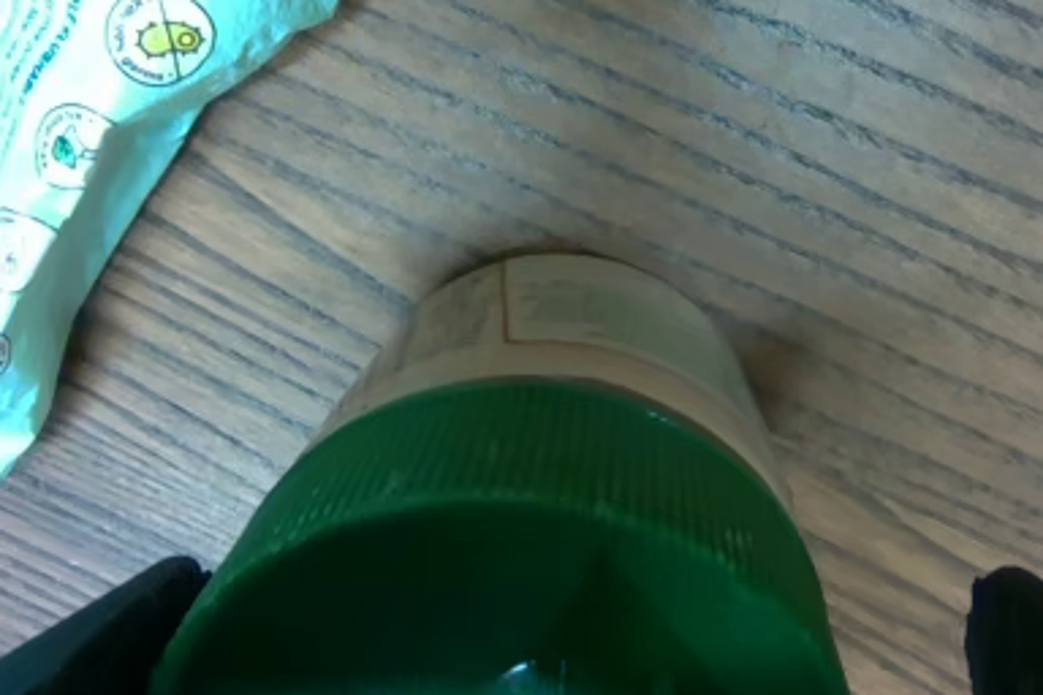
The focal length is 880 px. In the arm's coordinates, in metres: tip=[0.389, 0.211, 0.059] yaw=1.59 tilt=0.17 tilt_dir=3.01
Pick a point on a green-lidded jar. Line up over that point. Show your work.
Green-lidded jar: pixel (511, 601)
Where the gripper would land: (609, 388)
Error right in the image ≈ -0.008 m
Error up in the image ≈ 0.018 m (measured parallel to the ground, though from here the point appears below the landing spot)
Image right, in the arm's axes = (cos(yaw), sin(yaw)) = (cos(1.59), sin(1.59)) = (-0.019, 1.000)
Image up, in the arm's axes = (-sin(yaw), cos(yaw)) = (-1.000, -0.019)
Move = error right * image right + error up * image up = -0.008 * (-0.019, 1.000) + 0.018 * (-1.000, -0.019) = (-0.018, -0.008) m
Goal = tip + move = (0.389, 0.211) + (-0.018, -0.008) = (0.371, 0.203) m
Length of the move = sqrt((-0.018)^2 + (-0.008)^2) = 0.01970 m
Already lined up (within 0.02 m)? 0.01970 < 0.02, so yes
